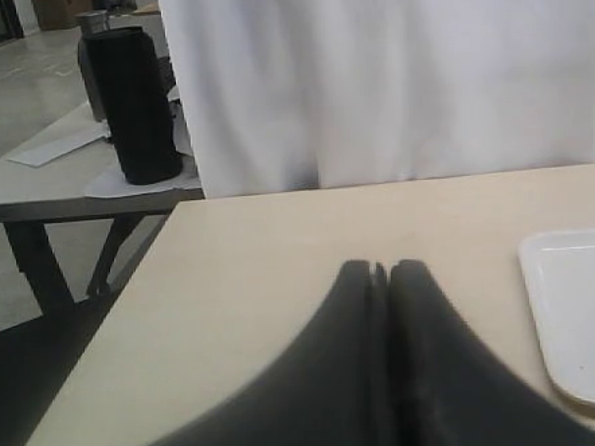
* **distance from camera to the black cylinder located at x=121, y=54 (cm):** 81.5
